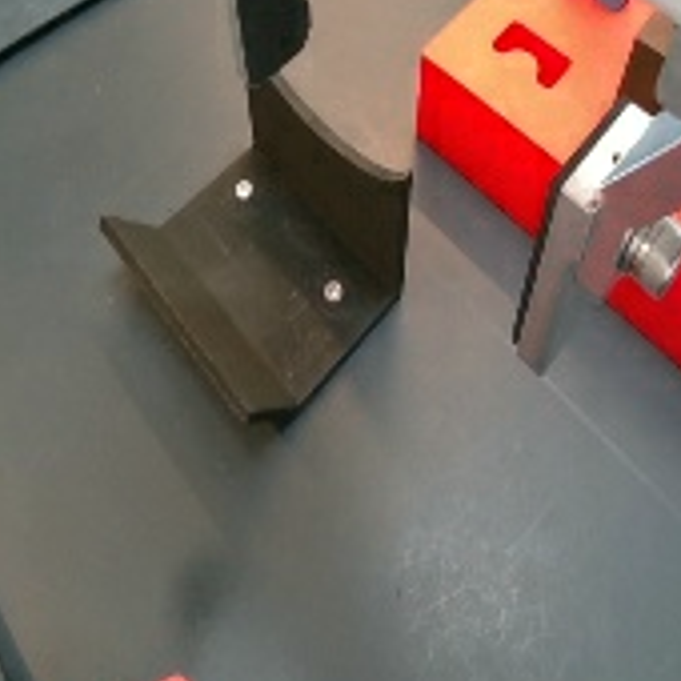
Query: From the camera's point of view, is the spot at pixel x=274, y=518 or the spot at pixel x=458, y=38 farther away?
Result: spot at pixel x=458, y=38
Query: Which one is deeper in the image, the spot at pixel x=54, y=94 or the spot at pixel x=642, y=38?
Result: spot at pixel x=54, y=94
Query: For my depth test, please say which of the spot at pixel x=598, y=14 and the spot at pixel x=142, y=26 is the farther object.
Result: spot at pixel x=142, y=26
